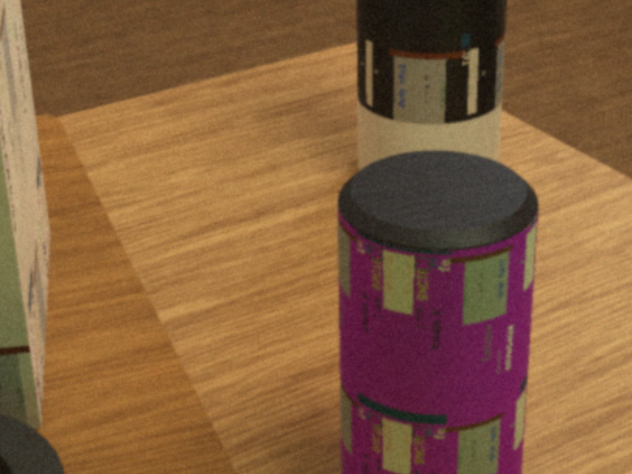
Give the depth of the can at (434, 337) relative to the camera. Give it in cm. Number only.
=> 44.6
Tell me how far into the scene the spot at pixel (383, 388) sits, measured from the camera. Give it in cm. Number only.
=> 46.3
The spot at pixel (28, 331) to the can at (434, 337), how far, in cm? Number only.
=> 16.6
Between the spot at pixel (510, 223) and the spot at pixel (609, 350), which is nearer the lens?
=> spot at pixel (510, 223)
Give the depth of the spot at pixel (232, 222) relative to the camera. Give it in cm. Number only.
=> 69.7
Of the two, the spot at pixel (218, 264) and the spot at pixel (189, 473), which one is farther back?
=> spot at pixel (218, 264)
